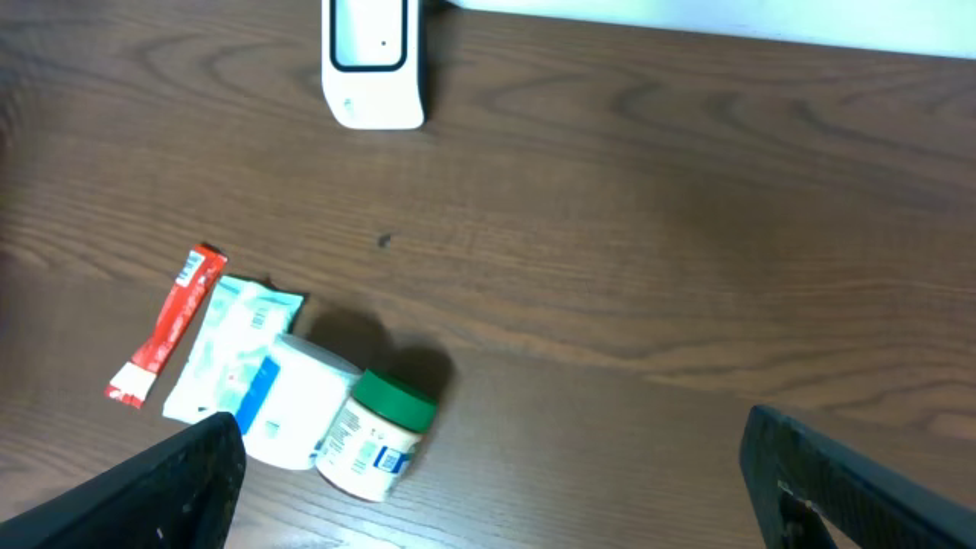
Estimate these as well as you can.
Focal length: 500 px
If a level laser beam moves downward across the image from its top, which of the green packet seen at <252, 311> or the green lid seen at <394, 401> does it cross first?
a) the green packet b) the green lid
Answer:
a
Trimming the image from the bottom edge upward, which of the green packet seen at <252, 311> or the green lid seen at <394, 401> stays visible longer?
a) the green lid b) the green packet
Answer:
b
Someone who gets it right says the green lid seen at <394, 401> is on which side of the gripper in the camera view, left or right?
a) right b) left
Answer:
b
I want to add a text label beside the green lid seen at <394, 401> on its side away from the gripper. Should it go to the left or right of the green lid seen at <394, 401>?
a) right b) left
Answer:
b
